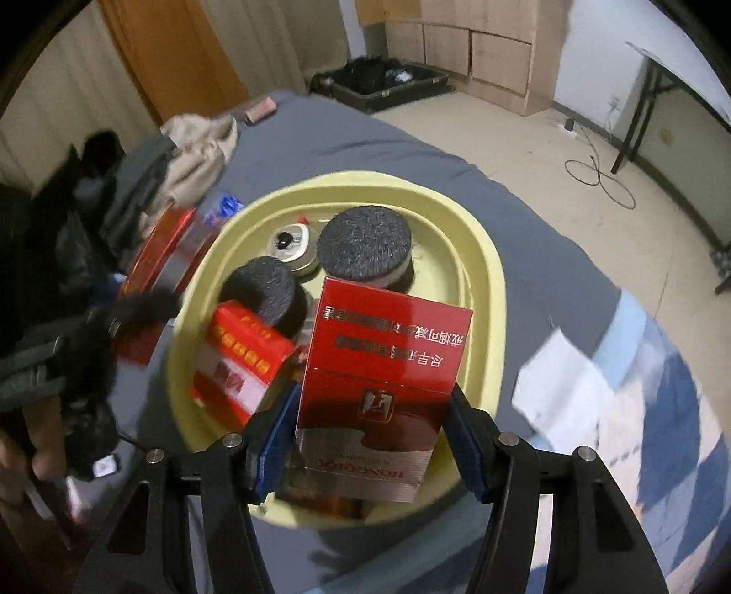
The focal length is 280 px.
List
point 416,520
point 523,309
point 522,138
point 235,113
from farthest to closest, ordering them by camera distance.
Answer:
point 522,138 → point 235,113 → point 523,309 → point 416,520

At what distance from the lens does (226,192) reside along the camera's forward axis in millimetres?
367

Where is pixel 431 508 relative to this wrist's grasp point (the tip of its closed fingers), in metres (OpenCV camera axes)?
(0.048, 0.112, 0.046)

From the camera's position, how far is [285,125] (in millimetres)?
417

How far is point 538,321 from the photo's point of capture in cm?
20.7

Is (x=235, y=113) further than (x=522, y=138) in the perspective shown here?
No

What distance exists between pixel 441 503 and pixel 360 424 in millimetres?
141

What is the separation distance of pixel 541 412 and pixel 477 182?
0.863 feet

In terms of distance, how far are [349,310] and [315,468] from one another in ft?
0.22

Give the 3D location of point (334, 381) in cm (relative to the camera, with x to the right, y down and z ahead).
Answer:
(-1.2, 2.4, 9.9)

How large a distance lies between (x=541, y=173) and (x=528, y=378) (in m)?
1.15

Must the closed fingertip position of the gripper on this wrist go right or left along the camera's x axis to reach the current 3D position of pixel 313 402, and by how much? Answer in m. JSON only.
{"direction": "left", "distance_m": 0.021}

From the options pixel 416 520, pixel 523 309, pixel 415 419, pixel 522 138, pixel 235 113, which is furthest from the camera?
pixel 522 138

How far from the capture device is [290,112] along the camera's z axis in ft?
1.43

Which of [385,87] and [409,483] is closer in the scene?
[409,483]

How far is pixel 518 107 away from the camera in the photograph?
1.06m

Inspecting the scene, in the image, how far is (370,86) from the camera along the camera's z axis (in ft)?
3.71

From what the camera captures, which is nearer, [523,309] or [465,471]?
[465,471]

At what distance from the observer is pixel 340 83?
1.19m

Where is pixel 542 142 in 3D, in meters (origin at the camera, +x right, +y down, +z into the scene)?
(0.879, -0.870, 1.011)

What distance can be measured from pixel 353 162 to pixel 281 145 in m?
0.16

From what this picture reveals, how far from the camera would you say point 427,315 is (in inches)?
3.86

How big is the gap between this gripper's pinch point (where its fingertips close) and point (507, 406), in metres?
0.12

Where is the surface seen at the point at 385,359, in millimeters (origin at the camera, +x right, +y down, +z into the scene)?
(6, 16, 99)

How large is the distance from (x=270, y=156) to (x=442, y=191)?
283 millimetres

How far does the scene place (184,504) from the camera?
58 mm

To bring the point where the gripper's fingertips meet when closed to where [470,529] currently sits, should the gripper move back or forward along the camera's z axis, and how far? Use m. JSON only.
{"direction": "forward", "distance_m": 0.029}
